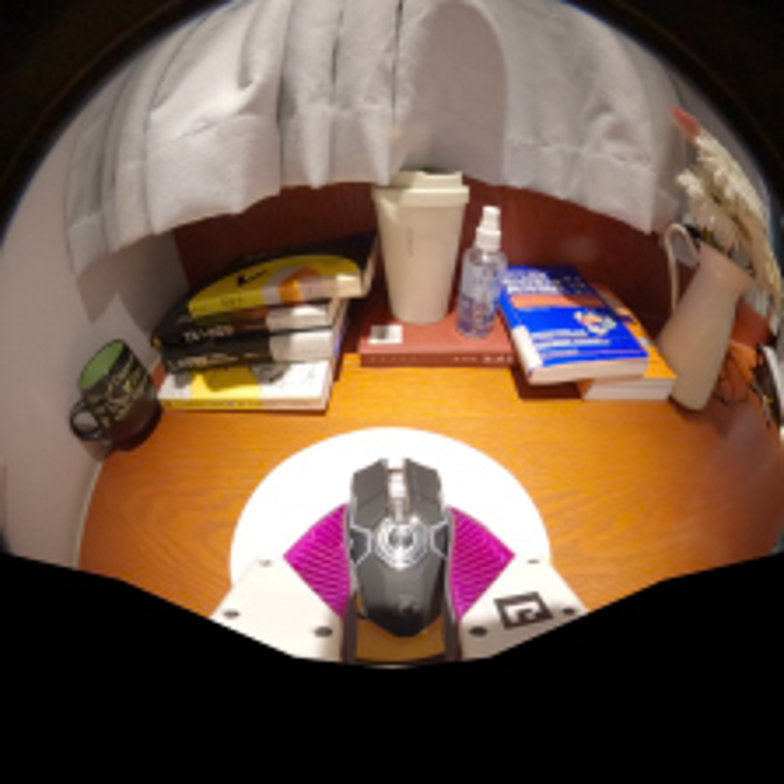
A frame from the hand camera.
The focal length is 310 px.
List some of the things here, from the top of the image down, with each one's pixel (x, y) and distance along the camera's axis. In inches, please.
1. white tumbler: [418, 215], 9.2 in
2. clear spray bottle: [484, 264], 10.0 in
3. yellow and black book: [316, 271], 11.3 in
4. blue book: [561, 330], 10.8 in
5. orange book: [638, 330], 11.9 in
6. red book: [386, 341], 12.4 in
7. white round mat: [313, 481], 9.0 in

